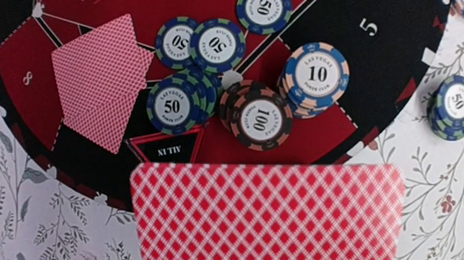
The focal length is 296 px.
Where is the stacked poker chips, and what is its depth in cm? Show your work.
Location: (316, 76)
Endpoints: (285, 94), (345, 59)
Size in pixels = sqrt((345 - 285)^2 + (94 - 59)^2) = 69 px
Actual size: about 4.4 cm
Distance = focal length * actual size / size in pixels = 296 * 4.4 / 69 = 18.9 cm
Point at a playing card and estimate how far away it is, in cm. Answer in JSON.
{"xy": [267, 251], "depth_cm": 6.4}
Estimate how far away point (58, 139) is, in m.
0.218
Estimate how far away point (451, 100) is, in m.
0.190
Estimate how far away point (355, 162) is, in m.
0.218
